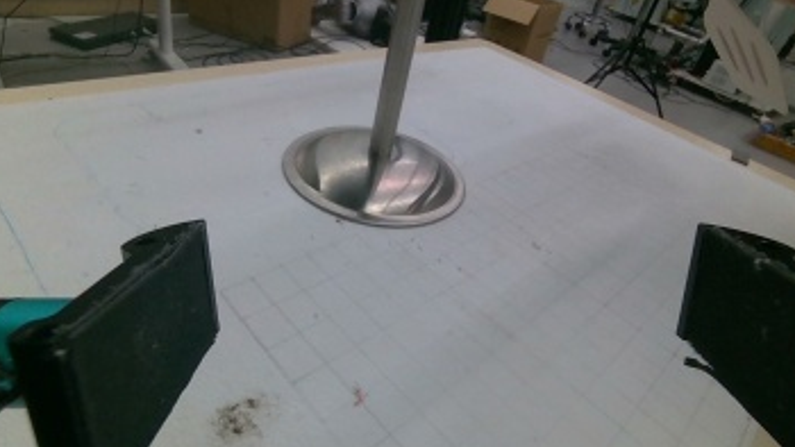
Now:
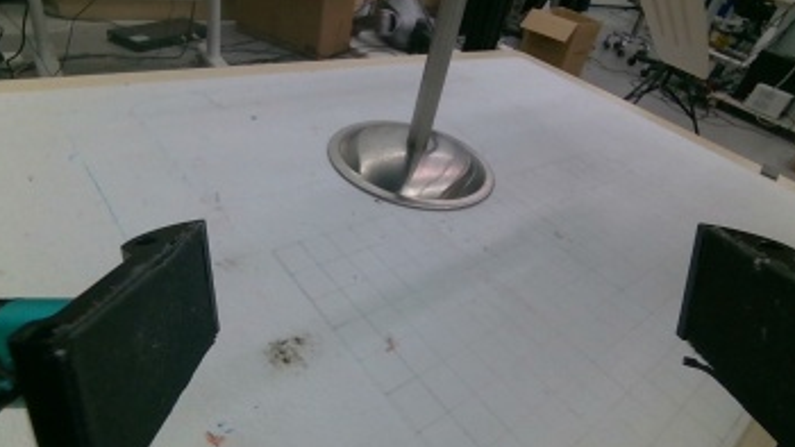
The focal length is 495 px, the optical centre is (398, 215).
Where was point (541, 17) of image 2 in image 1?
[503, 0]
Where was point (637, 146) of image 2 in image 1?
[609, 138]
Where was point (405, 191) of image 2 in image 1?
[369, 208]
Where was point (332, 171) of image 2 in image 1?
[288, 189]
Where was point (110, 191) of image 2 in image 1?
[26, 232]
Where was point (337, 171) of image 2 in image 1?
[293, 189]
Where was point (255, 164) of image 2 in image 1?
[200, 186]
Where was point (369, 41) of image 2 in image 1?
[329, 31]
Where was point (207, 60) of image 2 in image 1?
[160, 56]
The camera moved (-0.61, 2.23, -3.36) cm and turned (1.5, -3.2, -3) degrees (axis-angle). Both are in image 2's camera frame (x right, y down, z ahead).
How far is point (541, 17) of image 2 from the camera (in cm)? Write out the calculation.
Same point in image 1: (503, 0)
Lens distortion: small
Corrected for the turn = (503, 0) rotated by (-1.5, 3.2, 3) degrees = (542, 19)
Disparity in y = 19 - 17 = 2 px, too small to triangulate
Depth: about 268.5 cm
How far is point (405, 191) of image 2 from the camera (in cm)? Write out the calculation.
Same point in image 1: (369, 208)
Lens distortion: small
Corrected for the turn = (369, 208) rotated by (-1.5, 3.2, 3) degrees = (397, 220)
Disparity in y = 220 - 191 = 29 px
Pixels from centre = 220 - 215 = 5 px
Depth = (focal length * move down - pixels from centre * move ahead) / disparity = (495 * 2.23 - 5 * (-3.36)) / 29 = (1103.85 - (-16.8)) / 29 = 1120.65 / 29 = 38.6 cm
